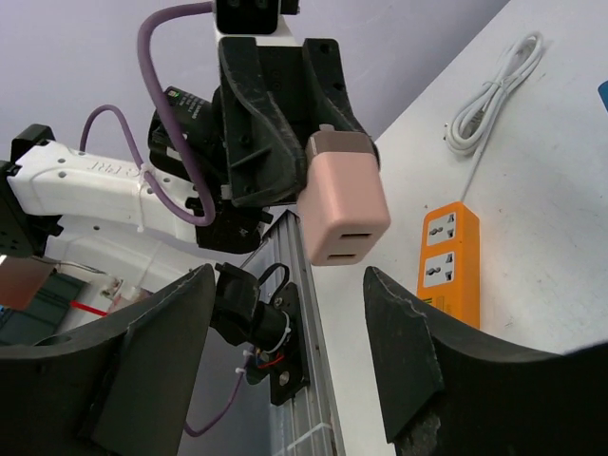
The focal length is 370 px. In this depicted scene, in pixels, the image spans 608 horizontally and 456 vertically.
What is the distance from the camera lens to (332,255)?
0.508ft

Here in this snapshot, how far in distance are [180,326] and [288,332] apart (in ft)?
1.454

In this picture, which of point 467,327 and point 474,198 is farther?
point 474,198

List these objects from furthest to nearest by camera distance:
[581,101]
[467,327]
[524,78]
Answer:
[524,78]
[581,101]
[467,327]

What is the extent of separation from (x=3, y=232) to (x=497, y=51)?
0.672 m

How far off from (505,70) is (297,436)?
52.1 centimetres

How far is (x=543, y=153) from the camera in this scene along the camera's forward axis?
0.378 meters

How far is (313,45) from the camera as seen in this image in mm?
227

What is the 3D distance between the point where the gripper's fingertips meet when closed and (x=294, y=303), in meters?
0.443

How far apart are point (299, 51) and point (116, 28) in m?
0.513

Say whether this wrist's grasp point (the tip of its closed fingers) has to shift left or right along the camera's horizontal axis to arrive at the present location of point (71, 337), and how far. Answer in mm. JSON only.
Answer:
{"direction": "left", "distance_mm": 43}

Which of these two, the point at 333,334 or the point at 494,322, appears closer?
the point at 494,322

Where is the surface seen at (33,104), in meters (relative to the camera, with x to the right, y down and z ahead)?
(-0.478, -0.229, 0.649)

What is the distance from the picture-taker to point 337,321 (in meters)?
0.496

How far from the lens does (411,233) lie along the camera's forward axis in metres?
0.474

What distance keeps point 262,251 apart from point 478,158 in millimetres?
508

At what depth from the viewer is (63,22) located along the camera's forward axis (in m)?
0.584

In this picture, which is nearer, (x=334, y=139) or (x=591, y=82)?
(x=334, y=139)

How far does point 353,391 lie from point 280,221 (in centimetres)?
48.5

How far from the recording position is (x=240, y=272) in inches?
20.36

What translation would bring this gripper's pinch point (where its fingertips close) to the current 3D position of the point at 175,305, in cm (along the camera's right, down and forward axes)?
(-3.1, 0.4, -4.3)

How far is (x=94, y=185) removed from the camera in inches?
14.11

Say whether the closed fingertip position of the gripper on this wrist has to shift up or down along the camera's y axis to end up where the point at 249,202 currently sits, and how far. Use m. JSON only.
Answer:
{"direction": "up", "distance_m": 0.034}

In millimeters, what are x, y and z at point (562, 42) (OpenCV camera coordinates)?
(312, -231, 445)

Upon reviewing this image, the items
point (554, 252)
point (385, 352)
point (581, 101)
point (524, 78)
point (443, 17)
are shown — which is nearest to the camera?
point (385, 352)

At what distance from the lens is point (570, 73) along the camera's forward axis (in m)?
0.407

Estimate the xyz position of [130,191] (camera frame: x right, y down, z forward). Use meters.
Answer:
(-0.169, -0.041, 0.361)
